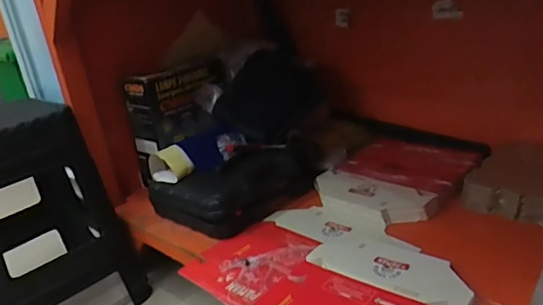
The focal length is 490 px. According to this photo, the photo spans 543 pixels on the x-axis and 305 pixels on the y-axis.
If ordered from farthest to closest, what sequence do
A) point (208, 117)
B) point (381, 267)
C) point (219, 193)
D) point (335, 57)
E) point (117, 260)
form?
1. point (335, 57)
2. point (208, 117)
3. point (117, 260)
4. point (219, 193)
5. point (381, 267)

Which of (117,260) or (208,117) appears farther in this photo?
(208,117)

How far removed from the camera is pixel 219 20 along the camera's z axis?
140.3 cm

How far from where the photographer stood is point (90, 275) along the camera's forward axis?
3.677 ft

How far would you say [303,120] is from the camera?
1.205 metres

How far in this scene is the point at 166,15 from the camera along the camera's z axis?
140.3cm

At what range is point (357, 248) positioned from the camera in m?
0.899

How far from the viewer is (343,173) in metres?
1.190

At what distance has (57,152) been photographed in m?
1.043

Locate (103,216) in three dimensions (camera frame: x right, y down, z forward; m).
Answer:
(-0.387, 0.149, 1.121)

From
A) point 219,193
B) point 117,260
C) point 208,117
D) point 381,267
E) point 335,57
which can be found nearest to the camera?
point 381,267

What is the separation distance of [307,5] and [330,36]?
0.118m

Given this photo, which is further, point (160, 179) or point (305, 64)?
point (305, 64)

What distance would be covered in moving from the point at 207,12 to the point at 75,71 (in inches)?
16.92

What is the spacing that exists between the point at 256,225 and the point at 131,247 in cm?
32.0

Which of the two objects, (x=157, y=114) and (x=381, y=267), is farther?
(x=157, y=114)

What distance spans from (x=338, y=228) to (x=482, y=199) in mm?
301

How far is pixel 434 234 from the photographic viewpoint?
100.2 centimetres

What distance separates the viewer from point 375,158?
47.30 inches

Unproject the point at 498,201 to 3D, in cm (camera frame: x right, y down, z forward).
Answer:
(44.9, 9.7, 96.2)

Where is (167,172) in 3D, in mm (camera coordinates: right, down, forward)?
(-245, 48, 1148)

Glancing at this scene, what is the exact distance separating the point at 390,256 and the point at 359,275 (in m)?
0.090

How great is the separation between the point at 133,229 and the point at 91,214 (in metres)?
0.120
